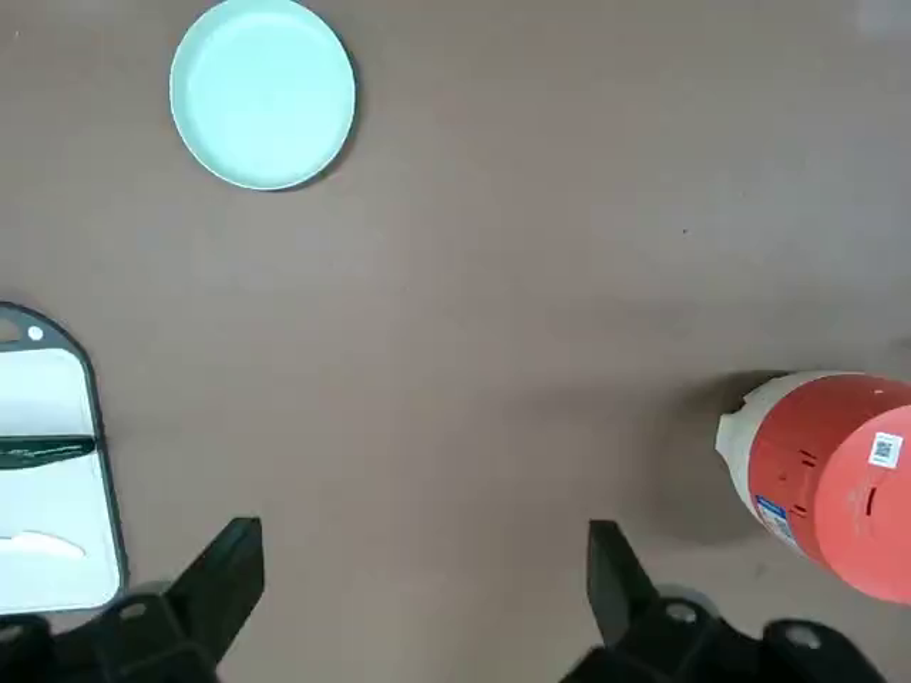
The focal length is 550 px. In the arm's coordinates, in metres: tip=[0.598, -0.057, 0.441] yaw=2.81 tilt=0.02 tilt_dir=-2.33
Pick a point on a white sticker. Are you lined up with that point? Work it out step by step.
White sticker: at (887, 444)
Where the gripper would land: (453, 353)
Offset right in the image: about 0.339 m
Offset up in the image: about -0.054 m
Image right, in the arm's axes = (cos(yaw), sin(yaw)) = (cos(2.81), sin(2.81)) = (-0.946, 0.326)
Image up, in the arm's axes = (-sin(yaw), cos(yaw)) = (-0.326, -0.946)
Move = offset right * image right + offset up * image up = 0.339 * (-0.946, 0.326) + (-0.054) * (-0.326, -0.946) = (-0.303, 0.162) m
New position = tip + move = (0.598, -0.057) + (-0.303, 0.162) = (0.295, 0.105) m
Length of the move = sqrt((-0.303)^2 + 0.162^2) = 0.344 m
Lined up (within 0.02 m)? 0.344 >= 0.02, so no
